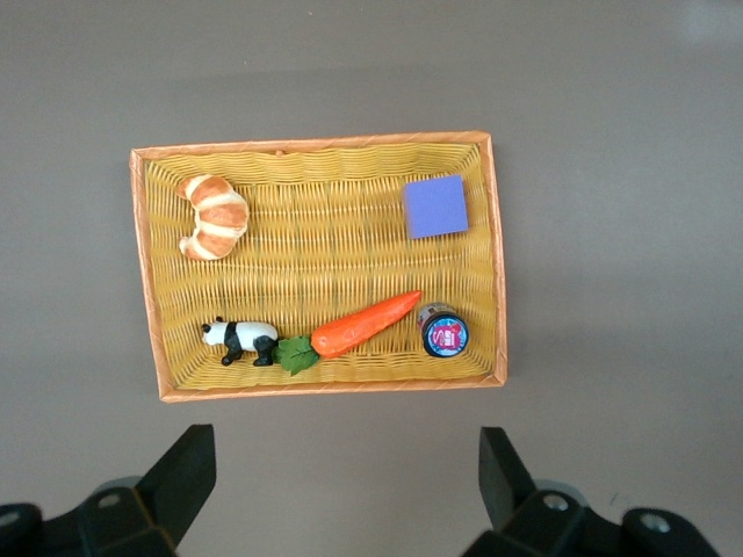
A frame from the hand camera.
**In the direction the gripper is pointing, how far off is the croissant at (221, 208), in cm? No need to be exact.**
Close to 34 centimeters.

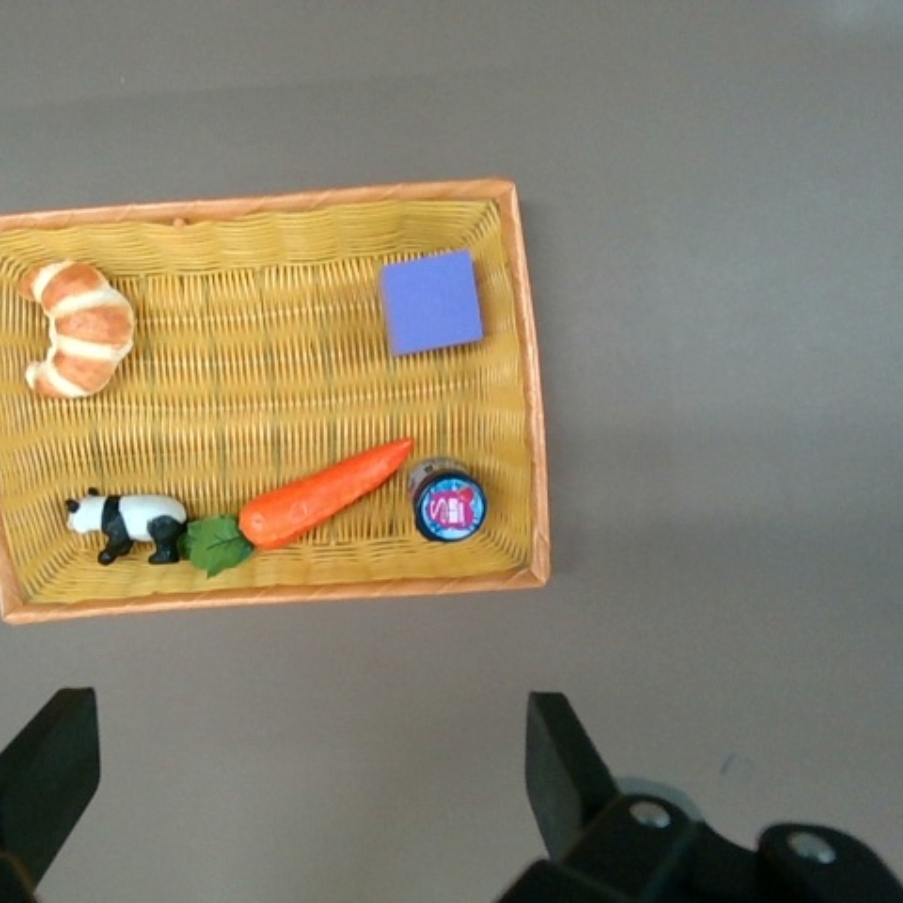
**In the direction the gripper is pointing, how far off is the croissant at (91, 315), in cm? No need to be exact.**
Close to 35 centimeters.

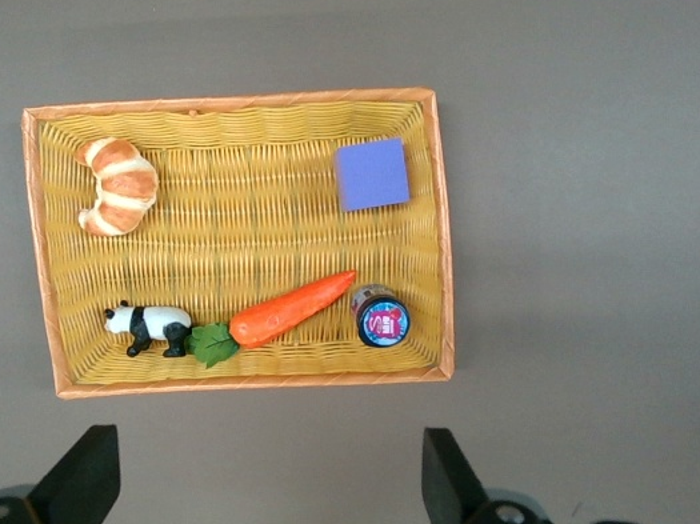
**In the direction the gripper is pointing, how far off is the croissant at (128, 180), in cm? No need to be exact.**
Close to 34 centimeters.

